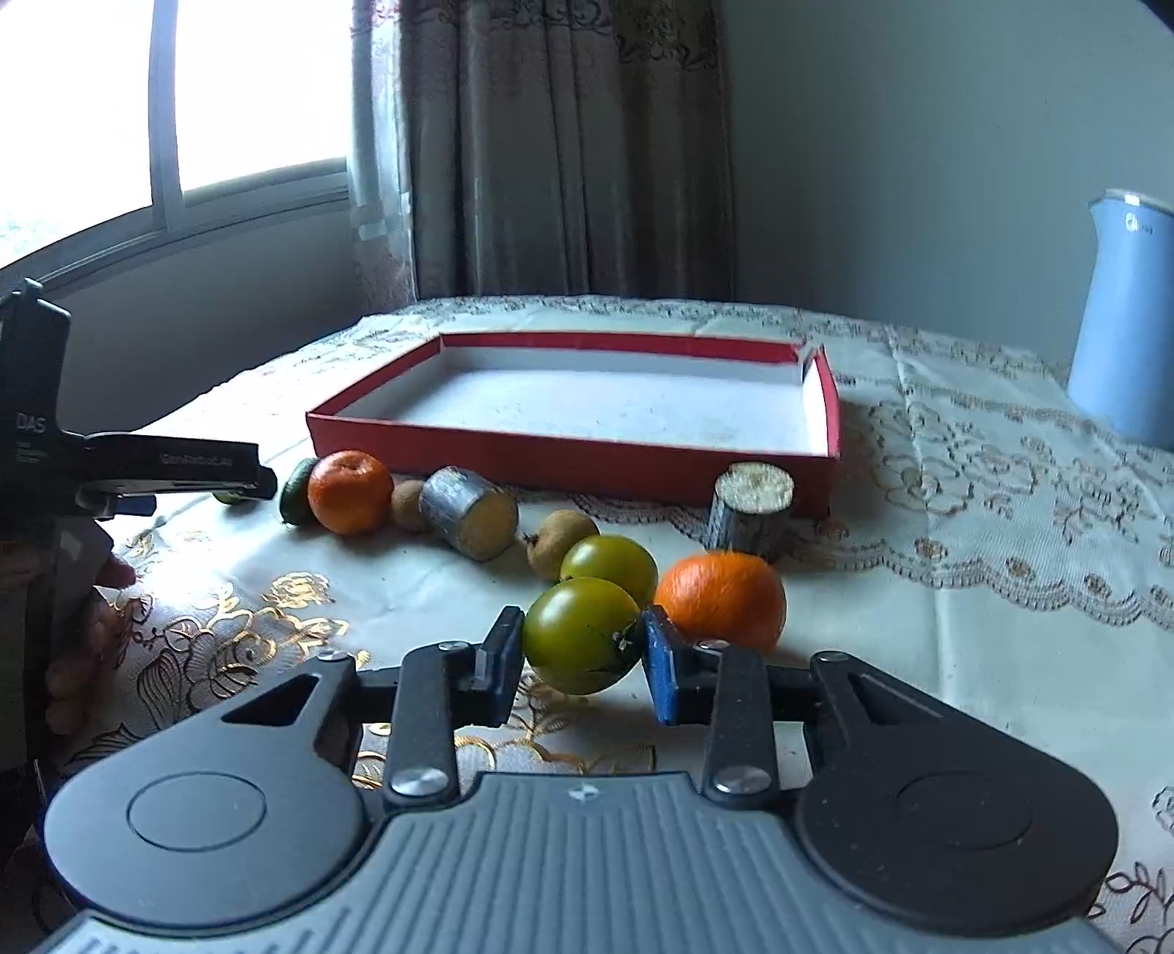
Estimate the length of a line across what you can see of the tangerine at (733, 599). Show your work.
True span ≈ 4.4 cm
Edges: (656, 590), (786, 606)
Span in pixels = sqrt((786 - 656)^2 + (606 - 590)^2) = 131 px
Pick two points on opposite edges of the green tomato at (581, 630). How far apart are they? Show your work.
True span ≈ 2.7 cm
Edges: (577, 578), (586, 693)
Span in pixels = sqrt((586 - 577)^2 + (693 - 578)^2) = 115 px
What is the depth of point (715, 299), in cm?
134.5
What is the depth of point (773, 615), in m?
0.165
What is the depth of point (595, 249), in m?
1.035
